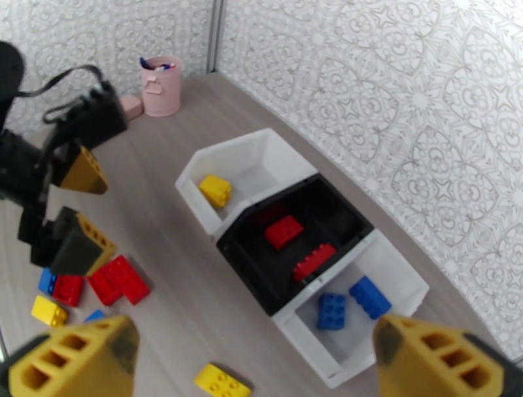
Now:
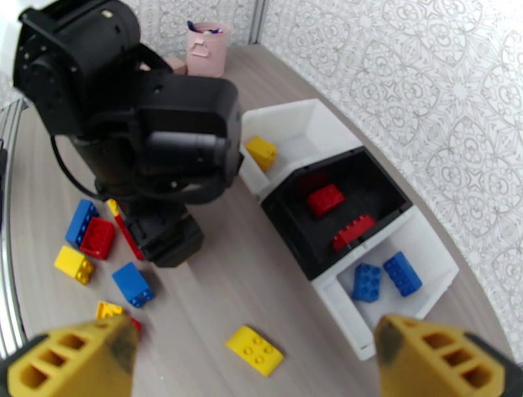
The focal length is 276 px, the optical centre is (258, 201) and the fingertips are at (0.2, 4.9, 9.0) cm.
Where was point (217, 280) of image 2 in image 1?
[180, 321]
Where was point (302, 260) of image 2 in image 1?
[260, 297]
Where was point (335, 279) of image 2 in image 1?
[294, 314]
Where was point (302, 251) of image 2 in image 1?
[259, 288]
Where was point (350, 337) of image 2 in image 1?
[315, 368]
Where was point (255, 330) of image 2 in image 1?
[220, 367]
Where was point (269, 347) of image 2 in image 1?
[234, 382]
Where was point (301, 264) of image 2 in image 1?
[260, 301]
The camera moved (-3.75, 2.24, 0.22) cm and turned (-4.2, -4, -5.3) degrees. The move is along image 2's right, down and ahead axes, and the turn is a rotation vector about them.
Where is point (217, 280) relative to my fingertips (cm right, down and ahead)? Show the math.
Match in image 1: (180, 321)
Lens distortion: too large to triangulate
Depth by eye ≈ 32.2 cm
Right of the camera ≈ -5.0 cm
Down from the camera ≈ 9.7 cm
Offset = (right, down, depth) − fingertips = (-5.0, 9.7, 32.2) − (0.2, 4.9, 9.0) = (-5.2, 4.8, 23.2) cm
Between the fingers? no
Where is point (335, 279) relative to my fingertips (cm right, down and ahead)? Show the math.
Match in image 1: (294, 314)
Lens distortion: too large to triangulate
Depth by eye ≈ 29.7 cm
Right of the camera ≈ 8.8 cm
Down from the camera ≈ 9.0 cm
Offset = (right, down, depth) − fingertips = (8.8, 9.0, 29.7) − (0.2, 4.9, 9.0) = (8.6, 4.1, 20.7) cm
Between the fingers? no
